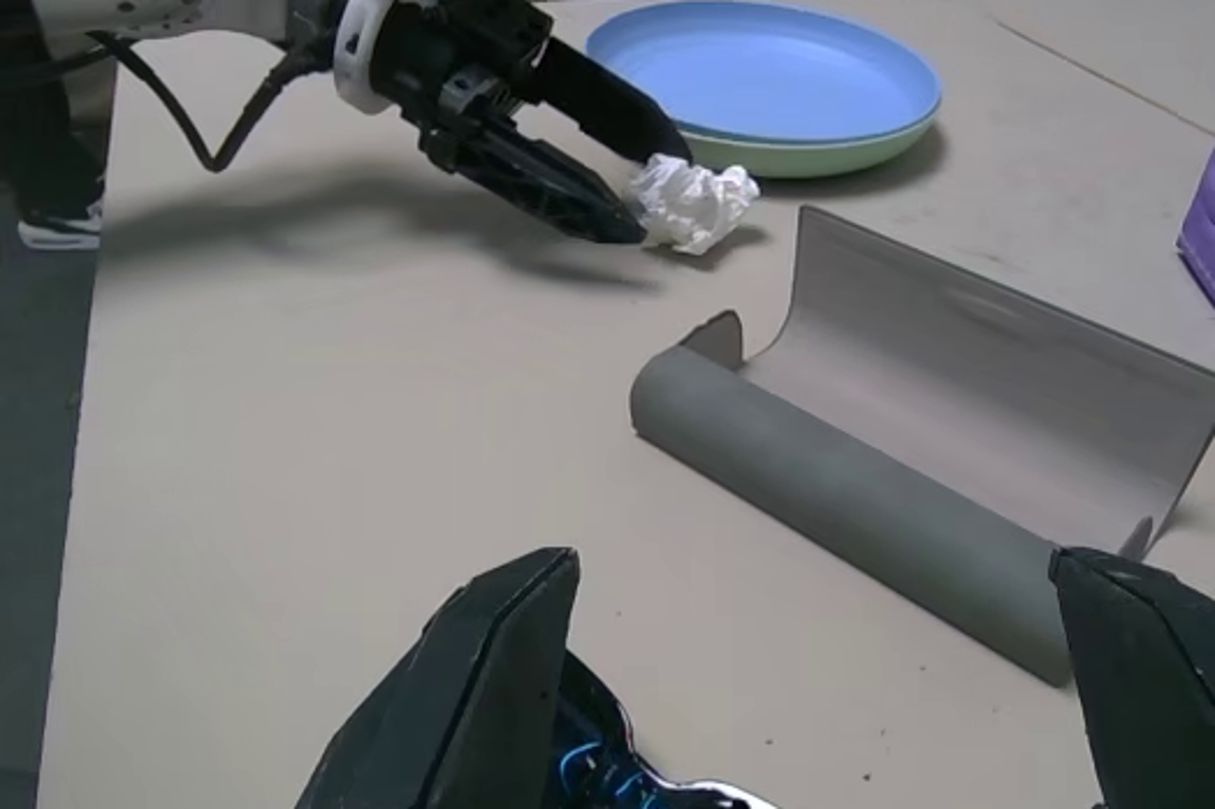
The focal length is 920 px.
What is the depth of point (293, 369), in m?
0.306
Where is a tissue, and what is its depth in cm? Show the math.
Pixel: (689, 207)
Endpoints: (684, 253), (697, 168)
Apparent span = √((697 − 684)² + (253 − 168)²) = 86 px
Actual span ≈ 3.4 cm
Depth = focal length × actual span / apparent span = 920 × 3.4 / 86 = 36.4 cm
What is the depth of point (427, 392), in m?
0.302
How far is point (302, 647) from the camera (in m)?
0.223
